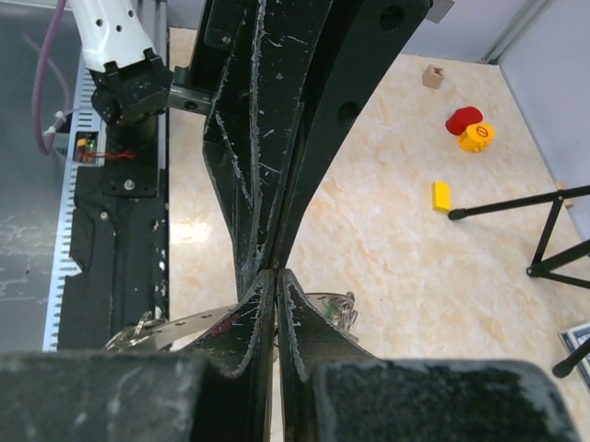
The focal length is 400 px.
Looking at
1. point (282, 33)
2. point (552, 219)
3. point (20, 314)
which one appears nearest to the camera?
point (282, 33)

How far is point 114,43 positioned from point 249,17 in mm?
348

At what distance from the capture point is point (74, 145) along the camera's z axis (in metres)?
0.54

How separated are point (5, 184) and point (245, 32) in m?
0.50

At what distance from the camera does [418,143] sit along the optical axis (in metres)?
0.72

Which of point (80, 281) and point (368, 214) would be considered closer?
point (80, 281)

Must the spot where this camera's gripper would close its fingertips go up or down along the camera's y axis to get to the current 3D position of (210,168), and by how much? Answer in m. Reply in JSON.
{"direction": "up", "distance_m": 0.045}

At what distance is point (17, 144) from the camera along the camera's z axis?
0.52m

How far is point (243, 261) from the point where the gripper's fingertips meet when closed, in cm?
1.6

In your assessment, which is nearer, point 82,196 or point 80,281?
point 80,281

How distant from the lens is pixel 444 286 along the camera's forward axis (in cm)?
59.6

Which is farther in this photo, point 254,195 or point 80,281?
point 80,281

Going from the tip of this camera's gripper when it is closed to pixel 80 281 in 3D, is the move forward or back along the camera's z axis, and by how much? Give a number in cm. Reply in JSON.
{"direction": "forward", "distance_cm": 31.3}

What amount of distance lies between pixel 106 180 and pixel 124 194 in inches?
1.26

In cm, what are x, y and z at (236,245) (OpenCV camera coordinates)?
(-2.4, 1.0, 16.4)

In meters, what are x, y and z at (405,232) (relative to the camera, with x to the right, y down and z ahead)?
(0.170, 0.018, 0.621)

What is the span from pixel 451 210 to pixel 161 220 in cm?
45.7

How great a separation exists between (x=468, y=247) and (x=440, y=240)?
2.02 inches

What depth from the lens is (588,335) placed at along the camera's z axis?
597 mm

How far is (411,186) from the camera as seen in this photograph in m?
0.67

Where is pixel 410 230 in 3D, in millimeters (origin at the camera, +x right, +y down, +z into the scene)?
(180, 15, 626)

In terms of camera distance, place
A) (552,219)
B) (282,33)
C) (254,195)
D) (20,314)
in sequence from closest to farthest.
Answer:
(282,33)
(254,195)
(20,314)
(552,219)

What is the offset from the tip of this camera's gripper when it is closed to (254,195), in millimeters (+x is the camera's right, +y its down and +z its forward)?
(-7, -30, -9)

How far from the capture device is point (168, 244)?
51.8 cm

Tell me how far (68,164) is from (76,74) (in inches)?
6.51

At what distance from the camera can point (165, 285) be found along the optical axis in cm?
49.2

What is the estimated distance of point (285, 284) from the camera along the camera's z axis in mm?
123
